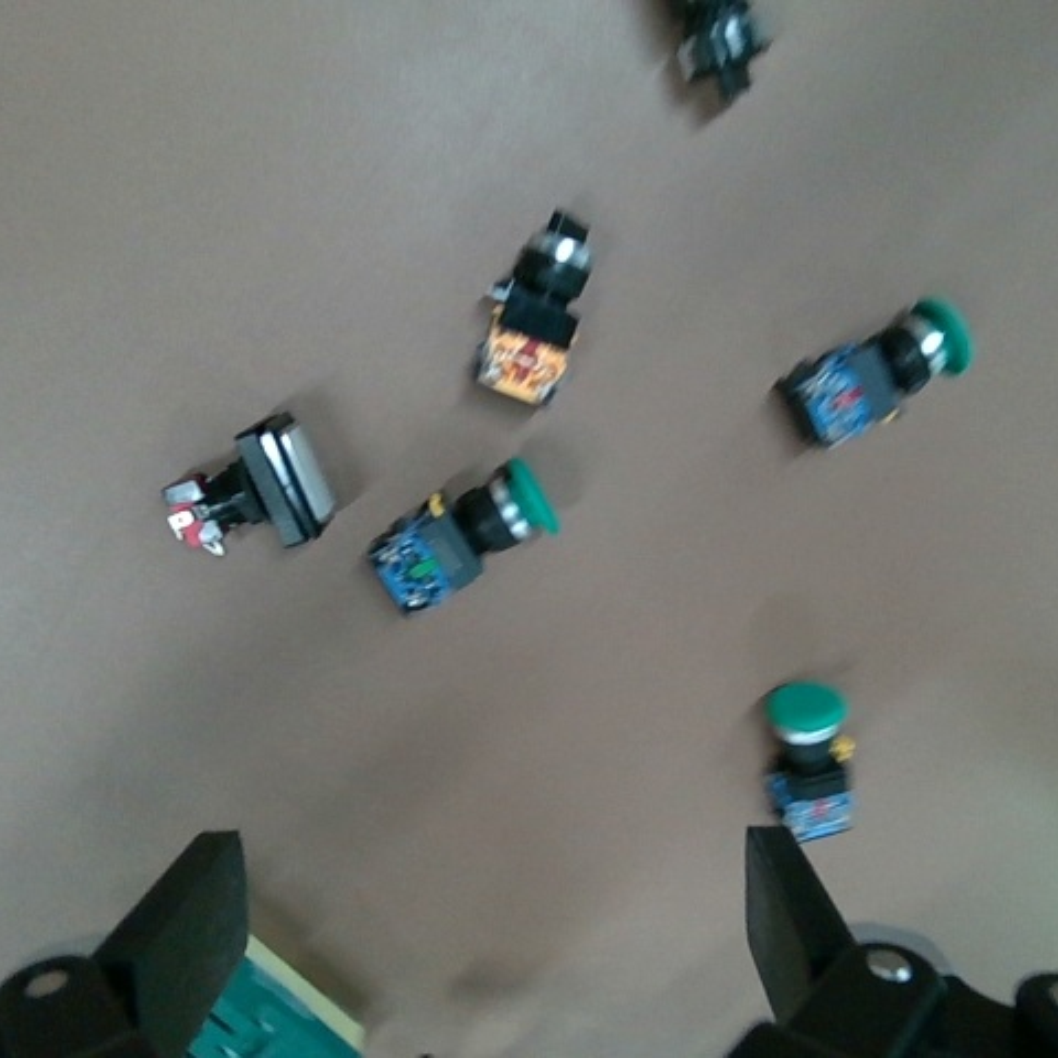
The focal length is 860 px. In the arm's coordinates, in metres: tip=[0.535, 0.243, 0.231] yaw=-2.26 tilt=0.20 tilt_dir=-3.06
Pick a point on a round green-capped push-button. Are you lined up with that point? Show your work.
Round green-capped push-button: at (459, 534)
Where the gripper would land: (451, 549)
Gap right in the picture ≈ 0.003 m
Gap up in the picture ≈ 0.006 m
Picture right, in the arm's axes = (cos(yaw), sin(yaw)) = (cos(-2.26), sin(-2.26)) = (-0.636, -0.772)
Picture up, in the arm's axes = (-sin(yaw), cos(yaw)) = (0.772, -0.636)
Move = gap right · picture right + gap up · picture up = 0.003 · (-0.636, -0.772) + 0.006 · (0.772, -0.636) = (0.003, -0.006) m
Goal = tip + move = (0.535, 0.243) + (0.003, -0.006) = (0.538, 0.237) m
Length of the move = √(0.003² + (-0.006)²) = 0.007 m
Lined up (within 0.02 m)? 0.007 < 0.02, so yes
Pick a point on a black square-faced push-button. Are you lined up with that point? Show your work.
Black square-faced push-button: at (256, 486)
Where the gripper would land: (451, 549)
Gap right in the picture ≈ -0.077 m
Gap up in the picture ≈ 0.031 m
Picture right, in the arm's axes = (cos(yaw), sin(yaw)) = (cos(-2.26), sin(-2.26)) = (-0.636, -0.772)
Picture up, in the arm's axes = (-sin(yaw), cos(yaw)) = (0.772, -0.636)
Move = gap right · picture right + gap up · picture up = -0.077 · (-0.636, -0.772) + 0.031 · (0.772, -0.636) = (0.073, 0.040) m
Goal = tip + move = (0.535, 0.243) + (0.073, 0.040) = (0.608, 0.283) m
Length of the move = √(0.073² + 0.040²) = 0.083 m
Lined up (within 0.02 m)? 0.083 ≥ 0.02, so no
